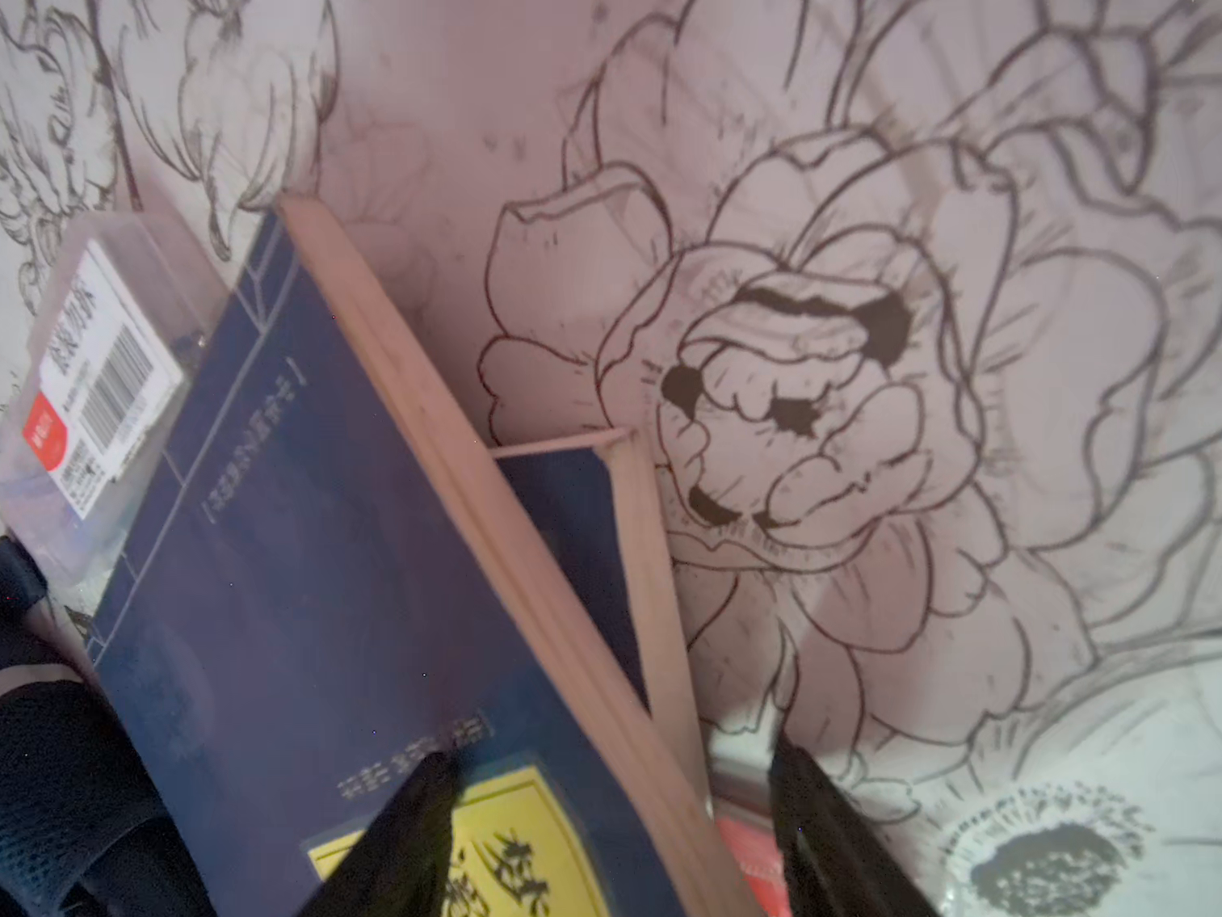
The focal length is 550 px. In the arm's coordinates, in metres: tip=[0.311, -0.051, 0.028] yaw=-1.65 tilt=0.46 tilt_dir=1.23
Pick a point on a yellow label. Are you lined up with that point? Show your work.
Yellow label: pixel (524, 910)
Where the gripper would land: (608, 784)
Error right in the picture: about -0.009 m
Error up in the picture: about -0.015 m
Picture right, in the arm's axes = (cos(yaw), sin(yaw)) = (cos(-1.65), sin(-1.65)) = (-0.079, -0.997)
Picture up, in the arm's axes = (-sin(yaw), cos(yaw)) = (0.997, -0.079)
Move = error right * picture right + error up * picture up = -0.009 * (-0.079, -0.997) + (-0.015) * (0.997, -0.079) = (-0.014, 0.010) m
Target = tip + move = (0.311, -0.051) + (-0.014, 0.010) = (0.297, -0.041) m
Length of the move = sqrt((-0.014)^2 + 0.010^2) = 0.017 m
Lined up (within 0.02 m)? 0.017 < 0.02, so yes
